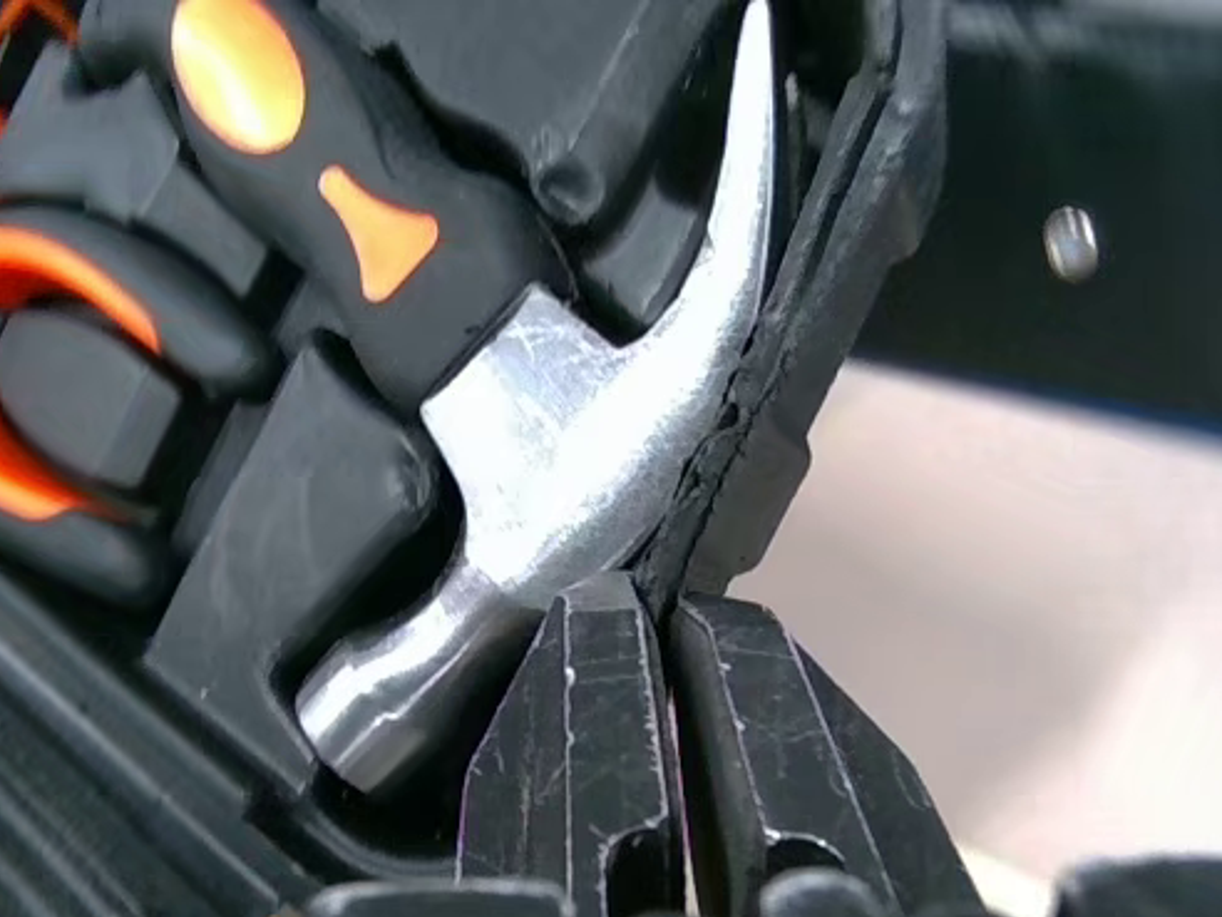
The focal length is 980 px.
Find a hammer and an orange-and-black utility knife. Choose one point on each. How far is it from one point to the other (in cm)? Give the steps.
Hammer: at (579, 508), depth ≈ 9.1 cm
Orange-and-black utility knife: at (319, 150), depth ≈ 9.8 cm
Difference in the image plane ≈ 4.5 cm
Depth difference = 9.8 - 9.1 = 0.7 cm
Straight-line distance = √(difference in the image plane² + depth difference²) = √(4.5² + 0.7²) = 4.6 cm
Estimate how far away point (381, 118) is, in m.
0.097
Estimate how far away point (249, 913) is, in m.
0.090
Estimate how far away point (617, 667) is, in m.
0.069
